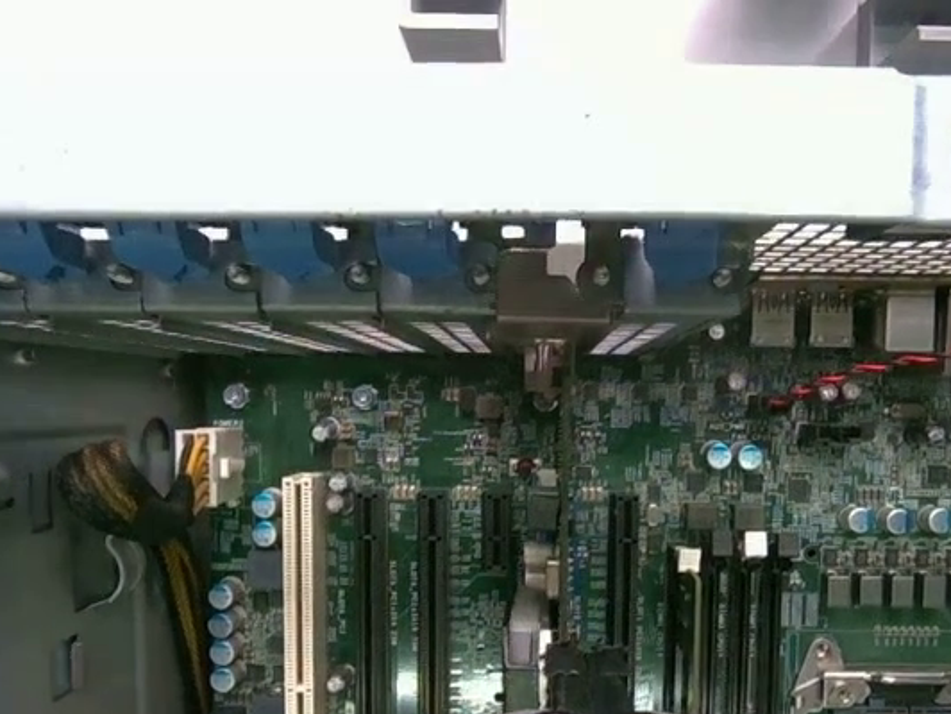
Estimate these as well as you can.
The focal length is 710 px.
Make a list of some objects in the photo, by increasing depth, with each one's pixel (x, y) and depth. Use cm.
- blue plastic clip: [422, 249]; 10.7 cm
- blue plastic clip: [294, 249]; 10.8 cm
- blue plastic clip: [170, 251]; 10.8 cm
- blue plastic clip: [676, 253]; 10.8 cm
- white power connector: [226, 453]; 21.3 cm
- blue capacitor: [717, 455]; 22.1 cm
- blue capacitor: [267, 503]; 22.2 cm
- blue capacitor: [263, 534]; 22.2 cm
- black expansion slot: [496, 505]; 22.2 cm
- black memory slot: [622, 575]; 22.6 cm

